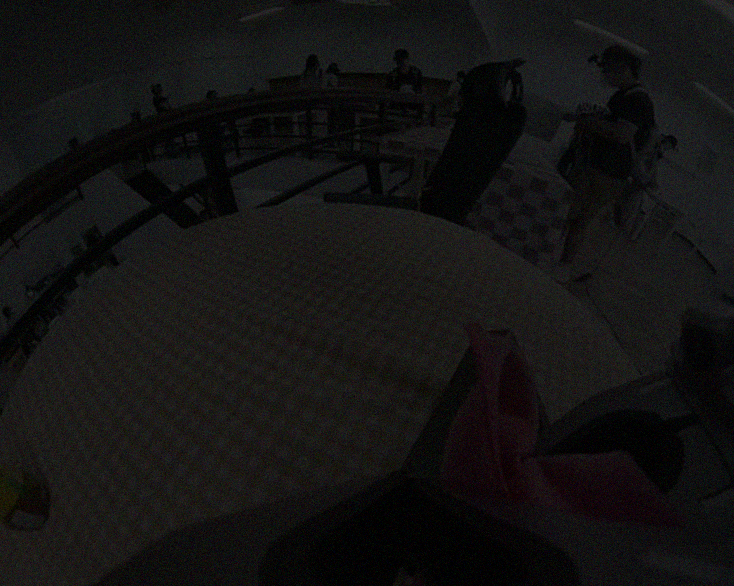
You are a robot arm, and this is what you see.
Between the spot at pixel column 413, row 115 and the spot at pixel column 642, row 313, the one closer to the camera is the spot at pixel column 642, row 313.
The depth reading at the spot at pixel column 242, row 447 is 0.21 metres.
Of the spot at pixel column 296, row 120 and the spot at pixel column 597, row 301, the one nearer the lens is the spot at pixel column 597, row 301.
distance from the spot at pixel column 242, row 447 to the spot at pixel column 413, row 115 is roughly 3.68 metres
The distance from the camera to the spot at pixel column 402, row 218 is 0.54 metres.
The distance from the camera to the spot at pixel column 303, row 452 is 0.21 metres.
